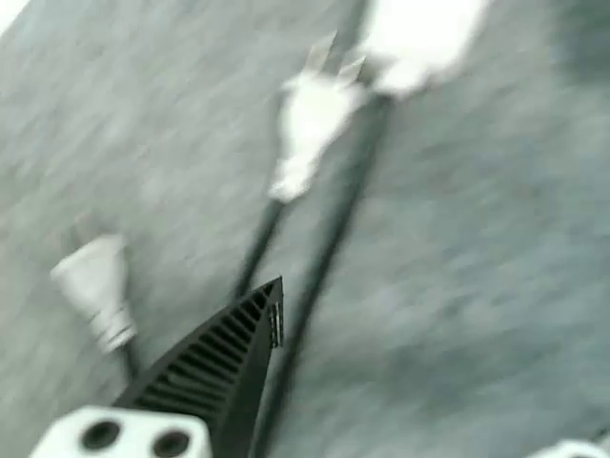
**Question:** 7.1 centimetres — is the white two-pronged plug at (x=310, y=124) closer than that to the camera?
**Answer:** nope

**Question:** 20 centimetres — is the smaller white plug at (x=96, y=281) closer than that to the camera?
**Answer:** yep

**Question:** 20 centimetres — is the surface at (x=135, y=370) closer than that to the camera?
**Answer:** yep

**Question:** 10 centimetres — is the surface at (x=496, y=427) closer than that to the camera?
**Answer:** nope

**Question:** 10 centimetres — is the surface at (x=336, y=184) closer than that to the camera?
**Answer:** nope

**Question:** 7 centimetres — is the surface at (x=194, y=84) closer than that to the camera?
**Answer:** nope

